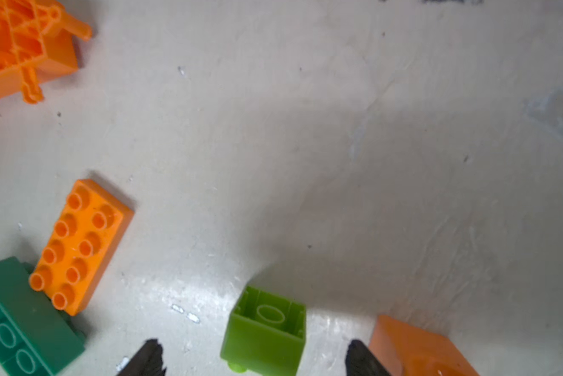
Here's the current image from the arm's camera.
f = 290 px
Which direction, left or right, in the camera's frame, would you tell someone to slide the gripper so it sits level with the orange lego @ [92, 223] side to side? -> left
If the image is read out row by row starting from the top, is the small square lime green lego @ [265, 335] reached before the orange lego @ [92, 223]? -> no
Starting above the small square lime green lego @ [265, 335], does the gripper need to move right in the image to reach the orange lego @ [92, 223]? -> no
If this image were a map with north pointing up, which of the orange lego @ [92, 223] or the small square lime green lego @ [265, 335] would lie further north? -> the orange lego
